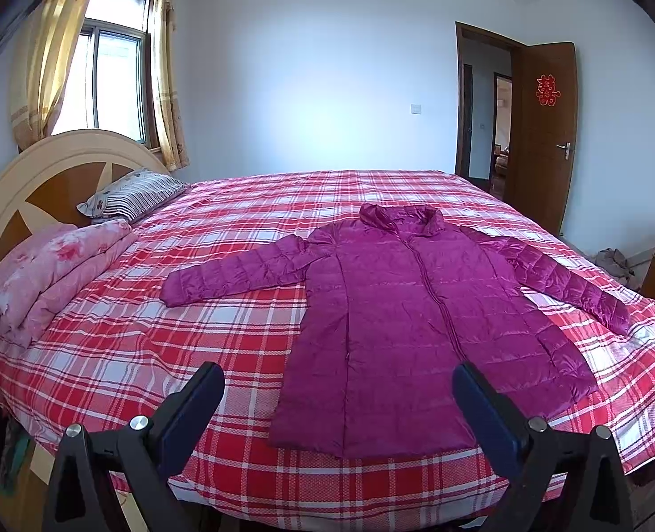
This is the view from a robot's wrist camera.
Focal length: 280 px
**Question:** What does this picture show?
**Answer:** A bedroom where a purple puffer jacket is spread out on a bed with a red and white plaid sheet, with two black gripper arms in the foreground.

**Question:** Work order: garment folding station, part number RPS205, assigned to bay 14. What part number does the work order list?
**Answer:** The work order lists part number RPS205.

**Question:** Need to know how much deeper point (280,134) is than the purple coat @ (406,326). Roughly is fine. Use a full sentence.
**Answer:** Point (280,134) sits deeper in the scene than the purple coat @ (406,326), by 184 cm.

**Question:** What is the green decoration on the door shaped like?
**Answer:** The decoration is red, not green.

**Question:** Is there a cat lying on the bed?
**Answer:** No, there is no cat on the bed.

